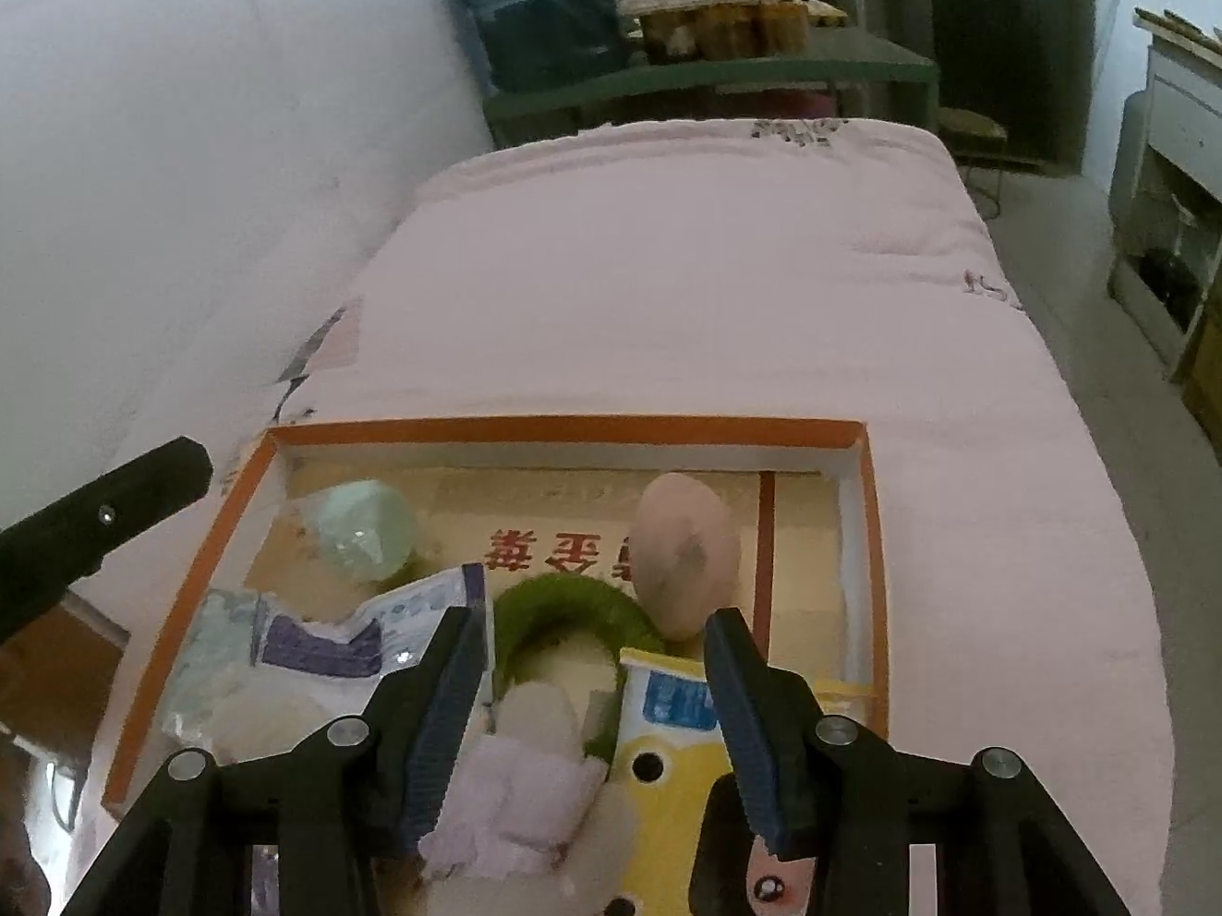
For the beige egg-shaped toy, the width is 37 mm.
The white plush and the orange-rimmed cardboard box differ in depth, and the closer of them is the white plush.
The yellow cartoon packet has a depth from the camera of 135 mm.
